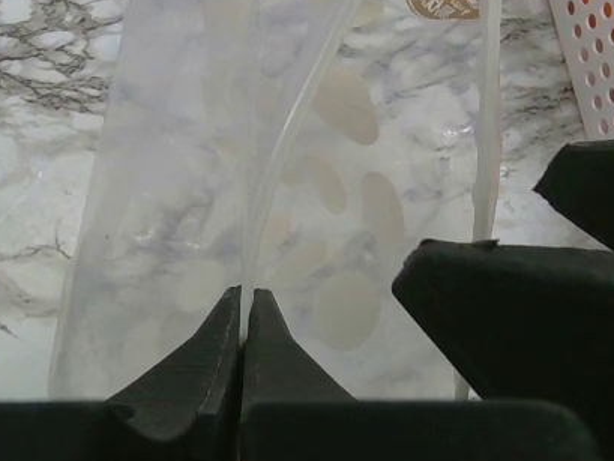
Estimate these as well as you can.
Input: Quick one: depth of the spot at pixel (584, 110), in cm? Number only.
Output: 37.0
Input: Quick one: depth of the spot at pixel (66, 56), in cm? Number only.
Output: 34.7
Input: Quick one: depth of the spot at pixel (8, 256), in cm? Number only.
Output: 33.7
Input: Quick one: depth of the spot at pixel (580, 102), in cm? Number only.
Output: 37.3
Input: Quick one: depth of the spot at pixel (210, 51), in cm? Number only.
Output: 35.7
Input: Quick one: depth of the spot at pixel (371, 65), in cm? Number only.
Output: 36.5
